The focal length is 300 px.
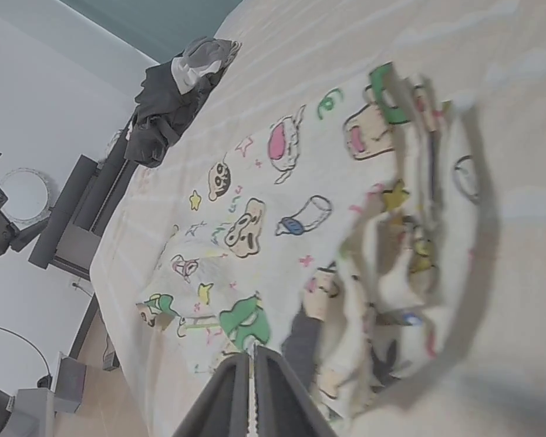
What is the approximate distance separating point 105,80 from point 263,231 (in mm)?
2896

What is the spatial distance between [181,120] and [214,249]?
630 mm

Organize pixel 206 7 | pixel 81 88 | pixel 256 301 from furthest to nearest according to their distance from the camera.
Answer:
pixel 81 88, pixel 206 7, pixel 256 301

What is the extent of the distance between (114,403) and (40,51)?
284.2 cm

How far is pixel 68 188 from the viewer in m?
2.214

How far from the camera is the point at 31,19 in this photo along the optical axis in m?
1.857

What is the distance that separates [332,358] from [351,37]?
1.041 ft

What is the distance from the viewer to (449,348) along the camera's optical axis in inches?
4.65

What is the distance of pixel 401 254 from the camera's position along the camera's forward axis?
0.122 metres

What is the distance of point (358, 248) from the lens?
12.9 centimetres

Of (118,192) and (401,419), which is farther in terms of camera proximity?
(118,192)

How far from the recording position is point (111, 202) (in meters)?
2.390

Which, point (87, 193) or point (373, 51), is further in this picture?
point (87, 193)

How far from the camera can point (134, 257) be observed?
1.907 ft

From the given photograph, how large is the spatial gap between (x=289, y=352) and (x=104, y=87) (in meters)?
2.972

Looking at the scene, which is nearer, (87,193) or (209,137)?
(209,137)

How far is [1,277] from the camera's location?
2041 millimetres

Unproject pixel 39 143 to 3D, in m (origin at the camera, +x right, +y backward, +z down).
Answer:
(-2.057, -2.179, -0.640)

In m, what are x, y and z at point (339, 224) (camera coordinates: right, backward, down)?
(0.033, -0.151, 0.003)

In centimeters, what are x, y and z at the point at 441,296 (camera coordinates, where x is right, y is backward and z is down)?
(6.7, -11.3, 3.1)

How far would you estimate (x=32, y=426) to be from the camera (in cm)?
28.4

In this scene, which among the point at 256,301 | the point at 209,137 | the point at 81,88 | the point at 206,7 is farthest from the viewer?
the point at 81,88

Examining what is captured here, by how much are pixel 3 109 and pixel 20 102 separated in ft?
0.536
